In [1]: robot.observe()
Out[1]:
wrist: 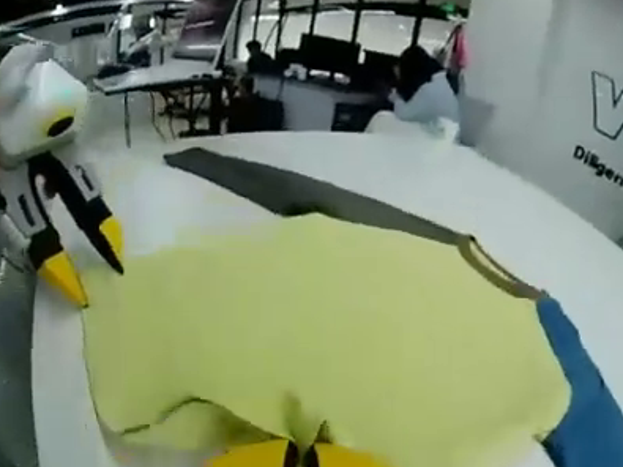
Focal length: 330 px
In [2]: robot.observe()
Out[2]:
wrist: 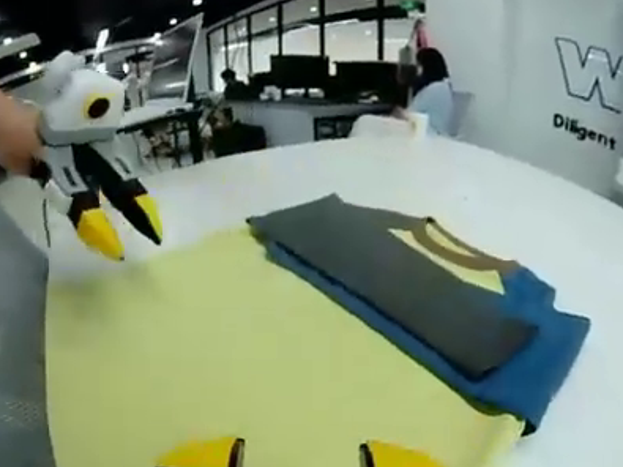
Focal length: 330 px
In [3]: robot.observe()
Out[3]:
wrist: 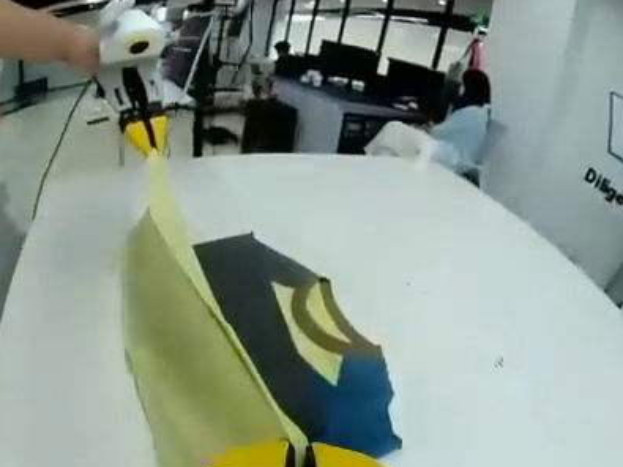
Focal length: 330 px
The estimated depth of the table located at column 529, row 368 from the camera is 37.0 centimeters.
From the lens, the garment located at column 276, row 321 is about 36.6 centimeters away.
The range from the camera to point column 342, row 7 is 455.4 centimeters.
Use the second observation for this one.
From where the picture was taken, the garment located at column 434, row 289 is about 28.3 centimeters away.
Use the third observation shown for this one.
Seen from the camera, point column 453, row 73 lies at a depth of 230.3 centimeters.
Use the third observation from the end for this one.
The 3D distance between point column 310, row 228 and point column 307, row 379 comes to 19.2 centimeters.
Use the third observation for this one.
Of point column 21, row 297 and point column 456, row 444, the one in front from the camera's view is point column 456, row 444.
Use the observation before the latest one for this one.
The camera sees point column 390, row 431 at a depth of 16.2 centimeters.
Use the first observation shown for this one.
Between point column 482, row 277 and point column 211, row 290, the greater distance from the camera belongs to point column 482, row 277.
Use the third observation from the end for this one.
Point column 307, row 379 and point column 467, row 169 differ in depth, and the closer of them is point column 307, row 379.
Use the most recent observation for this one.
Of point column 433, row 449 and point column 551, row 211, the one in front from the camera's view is point column 433, row 449.
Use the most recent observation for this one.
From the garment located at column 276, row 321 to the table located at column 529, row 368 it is 35.7 centimeters.
